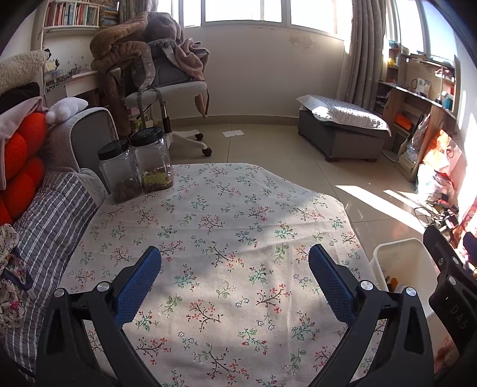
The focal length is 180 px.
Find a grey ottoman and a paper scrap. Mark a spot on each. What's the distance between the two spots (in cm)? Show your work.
Grey ottoman: at (340, 131), depth ≈ 97.9 cm
Paper scrap: at (233, 134), depth ≈ 150.5 cm
Offset across the image ≈ 69.3 cm
Depth offset = 150.5 - 97.9 = 52.6 cm
Distance = √(offset across the image² + depth offset²) = √(69.3² + 52.6²) = 87.0 cm
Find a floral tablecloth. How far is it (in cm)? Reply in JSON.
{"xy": [226, 214], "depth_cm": 40.7}
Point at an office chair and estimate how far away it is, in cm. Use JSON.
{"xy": [167, 89], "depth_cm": 78.3}
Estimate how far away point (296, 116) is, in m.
1.676
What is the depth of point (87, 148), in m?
0.394
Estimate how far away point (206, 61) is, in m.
0.937
